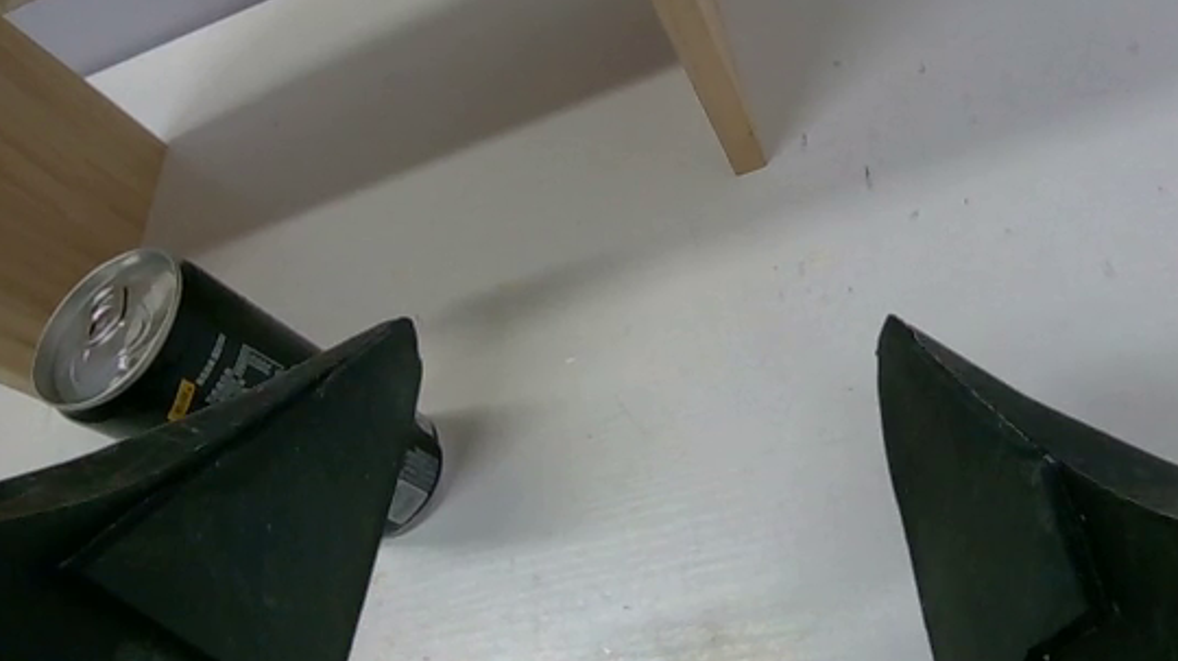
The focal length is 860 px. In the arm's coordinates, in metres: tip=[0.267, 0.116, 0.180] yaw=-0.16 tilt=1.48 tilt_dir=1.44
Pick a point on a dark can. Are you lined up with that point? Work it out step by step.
Dark can: at (149, 341)
Going straight down, the gripper lands at: (856, 572)
Gap right in the picture ~ -0.167 m
Gap up in the picture ~ 0.045 m
Picture right, in the arm's axes = (cos(yaw), sin(yaw)) = (cos(-0.16), sin(-0.16)) = (0.987, -0.159)
Picture up, in the arm's axes = (-sin(yaw), cos(yaw)) = (0.159, 0.987)
Move = gap right * picture right + gap up * picture up = -0.167 * (0.987, -0.159) + 0.045 * (0.159, 0.987) = (-0.158, 0.071) m
Goal = tip + move = (0.267, 0.116) + (-0.158, 0.071) = (0.109, 0.187) m
Length of the move = sqrt((-0.158)**2 + 0.071**2) = 0.173 m
Lined up (within 0.02 m)? 0.173 >= 0.02, so no
